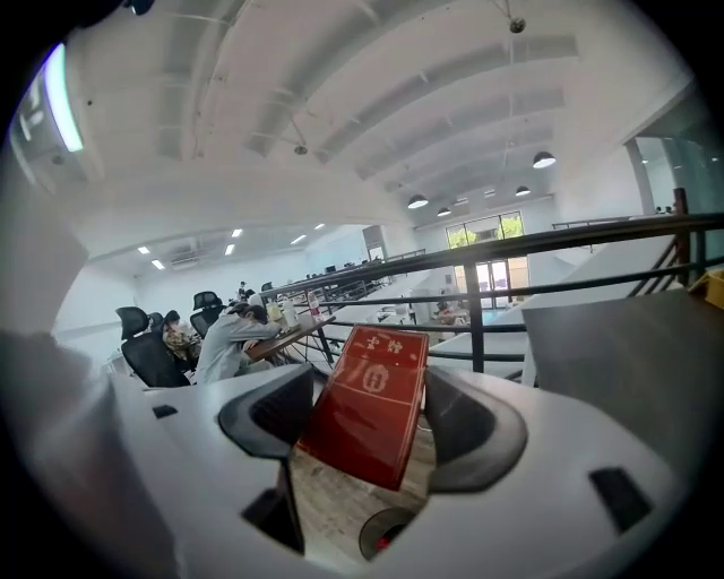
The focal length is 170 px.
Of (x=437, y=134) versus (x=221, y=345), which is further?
(x=437, y=134)

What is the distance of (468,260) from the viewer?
69.7 centimetres

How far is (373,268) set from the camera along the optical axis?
1032mm

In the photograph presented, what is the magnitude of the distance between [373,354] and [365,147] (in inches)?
189.61

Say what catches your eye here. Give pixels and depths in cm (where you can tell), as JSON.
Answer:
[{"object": "red box", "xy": [372, 399], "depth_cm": 8.2}, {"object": "bin", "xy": [387, 535]}]

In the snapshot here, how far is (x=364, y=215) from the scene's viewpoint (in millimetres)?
4826

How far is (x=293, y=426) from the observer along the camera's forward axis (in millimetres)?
67

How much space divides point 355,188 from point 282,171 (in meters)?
2.222

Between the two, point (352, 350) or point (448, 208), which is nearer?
point (352, 350)

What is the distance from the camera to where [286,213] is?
3.090 m

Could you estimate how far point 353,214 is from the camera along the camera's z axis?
449.1 cm

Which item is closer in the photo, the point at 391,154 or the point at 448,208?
the point at 391,154

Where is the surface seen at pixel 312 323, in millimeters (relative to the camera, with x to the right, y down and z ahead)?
(-368, 275, 1125)

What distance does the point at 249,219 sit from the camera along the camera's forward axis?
2532mm

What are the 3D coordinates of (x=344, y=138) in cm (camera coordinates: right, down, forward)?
(-46.7, -312.2, 297.4)

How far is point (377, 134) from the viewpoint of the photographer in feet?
10.053

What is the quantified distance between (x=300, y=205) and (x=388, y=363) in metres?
3.939

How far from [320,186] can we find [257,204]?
1.669 metres
